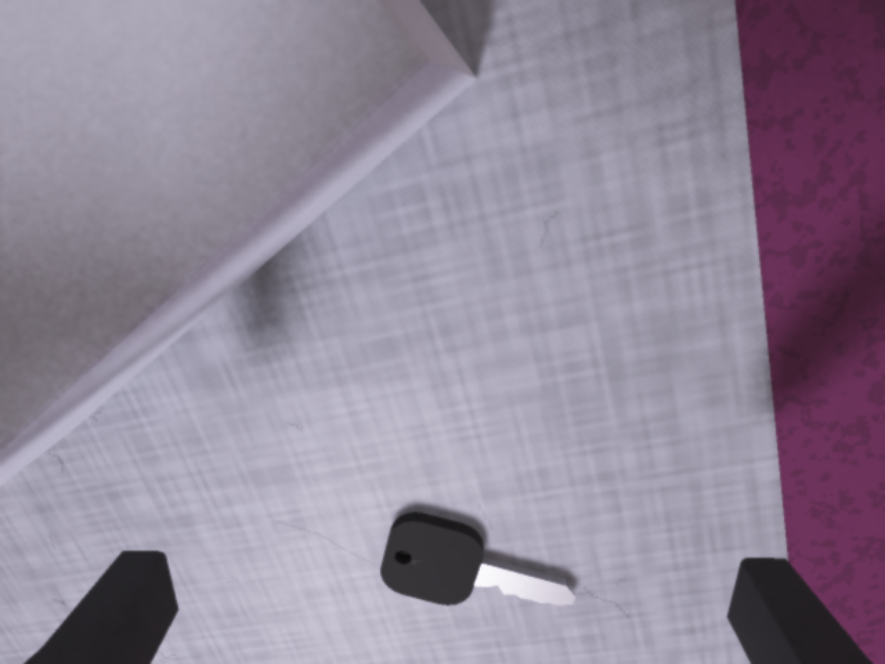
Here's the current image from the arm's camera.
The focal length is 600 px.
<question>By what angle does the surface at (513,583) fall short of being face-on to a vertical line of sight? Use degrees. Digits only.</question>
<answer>0</answer>
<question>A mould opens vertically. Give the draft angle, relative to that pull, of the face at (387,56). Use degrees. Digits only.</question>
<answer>90</answer>
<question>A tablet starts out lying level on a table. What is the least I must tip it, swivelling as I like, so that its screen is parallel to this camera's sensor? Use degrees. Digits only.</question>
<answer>22</answer>
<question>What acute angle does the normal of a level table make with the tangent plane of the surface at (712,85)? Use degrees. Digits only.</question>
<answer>90</answer>
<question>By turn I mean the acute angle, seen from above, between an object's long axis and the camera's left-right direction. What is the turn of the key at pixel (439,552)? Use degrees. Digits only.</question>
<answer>13</answer>
